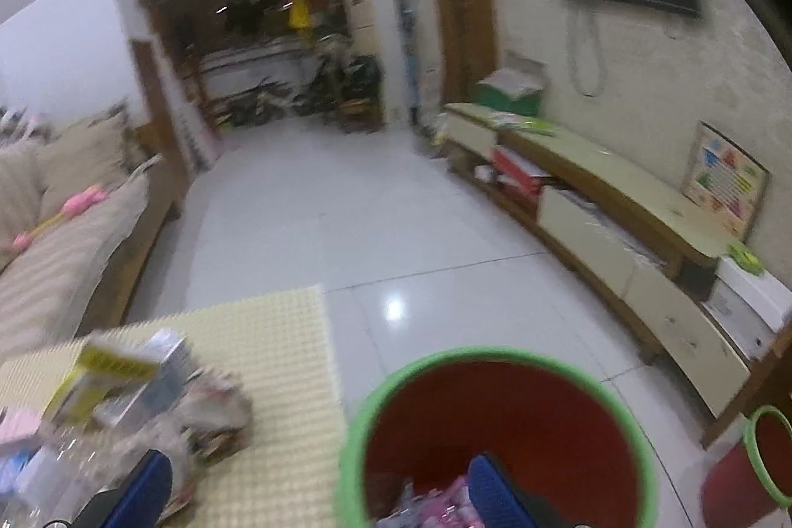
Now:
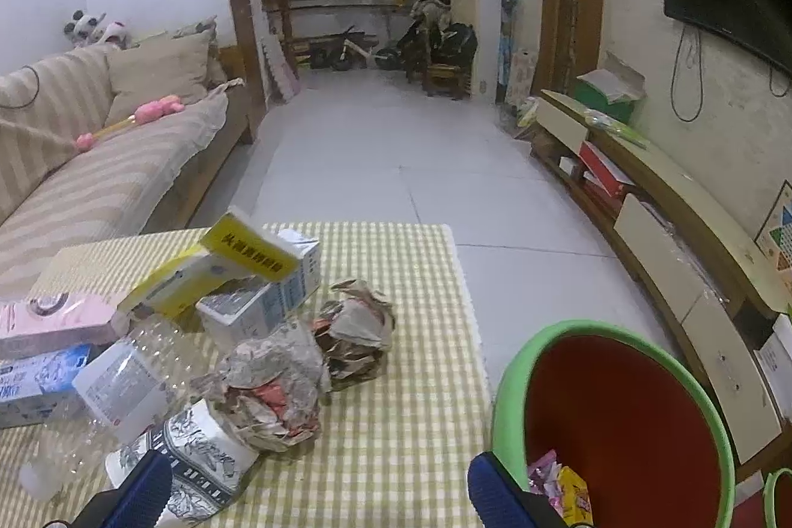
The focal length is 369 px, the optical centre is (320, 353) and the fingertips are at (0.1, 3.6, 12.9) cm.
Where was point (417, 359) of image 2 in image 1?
[282, 425]
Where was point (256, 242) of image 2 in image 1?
[118, 358]
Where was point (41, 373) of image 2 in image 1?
out of view
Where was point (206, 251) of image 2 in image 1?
[85, 370]
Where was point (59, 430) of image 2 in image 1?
[12, 521]
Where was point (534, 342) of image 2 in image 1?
[379, 391]
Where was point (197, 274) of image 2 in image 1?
[87, 387]
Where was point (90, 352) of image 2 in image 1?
[28, 457]
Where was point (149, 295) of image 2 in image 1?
[61, 405]
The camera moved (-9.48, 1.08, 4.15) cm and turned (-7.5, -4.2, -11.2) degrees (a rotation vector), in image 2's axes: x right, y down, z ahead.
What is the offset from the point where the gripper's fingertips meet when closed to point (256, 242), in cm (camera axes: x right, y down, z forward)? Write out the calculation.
Same point in image 1: (118, 358)
Lens distortion: too large to triangulate
Depth by eye ≈ 23.0 cm
Right of the camera ≈ -4.1 cm
Down from the camera ≈ -7.2 cm
Offset = (right, down, depth) - fingertips = (-4.1, -7.2, 23.0) - (0.1, 3.6, 12.9) = (-4.2, -10.8, 10.1) cm
Between the fingers? no
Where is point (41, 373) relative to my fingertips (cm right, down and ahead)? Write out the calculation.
Same point in image 1: out of view, so can't triangulate
Depth by eye ≈ 24.9 cm
Right of the camera ≈ -23.9 cm
Down from the camera ≈ 1.8 cm
Offset = (right, down, depth) - fingertips = (-23.9, 1.8, 24.9) - (0.1, 3.6, 12.9) = (-24.0, -1.8, 12.0) cm
Between the fingers? no
